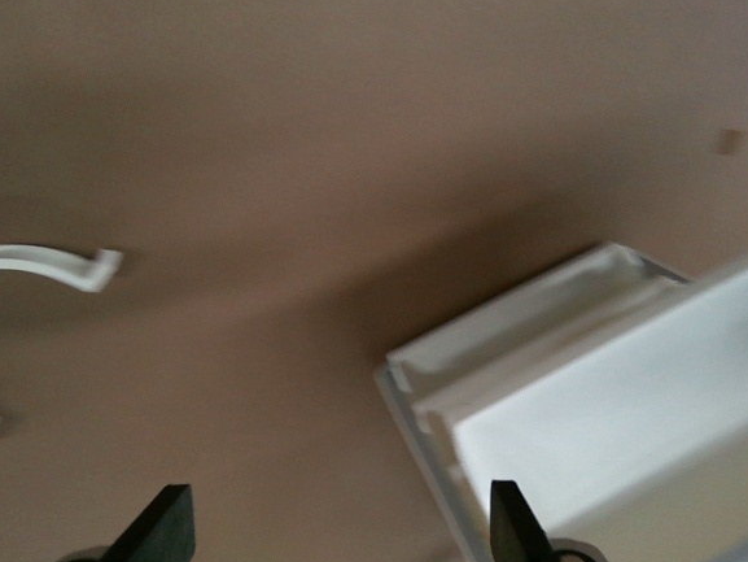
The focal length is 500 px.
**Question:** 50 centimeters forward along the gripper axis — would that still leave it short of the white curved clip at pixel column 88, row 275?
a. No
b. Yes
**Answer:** a. No

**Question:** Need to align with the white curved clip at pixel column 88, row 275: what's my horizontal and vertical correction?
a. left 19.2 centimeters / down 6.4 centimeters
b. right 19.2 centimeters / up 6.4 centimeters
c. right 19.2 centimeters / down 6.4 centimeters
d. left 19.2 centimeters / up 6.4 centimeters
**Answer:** d. left 19.2 centimeters / up 6.4 centimeters

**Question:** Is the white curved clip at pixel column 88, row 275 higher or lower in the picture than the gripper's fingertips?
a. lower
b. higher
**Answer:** b. higher

